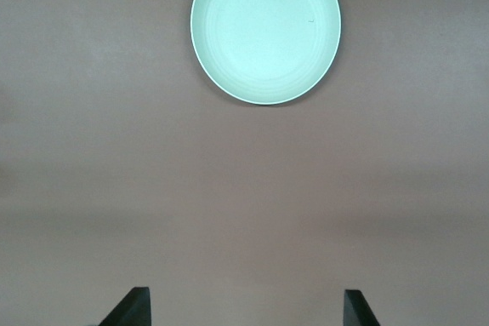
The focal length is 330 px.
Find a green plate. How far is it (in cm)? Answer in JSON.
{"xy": [266, 26], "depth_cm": 51.0}
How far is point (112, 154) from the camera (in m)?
0.56
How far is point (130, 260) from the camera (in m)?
0.60
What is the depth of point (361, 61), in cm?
51.4
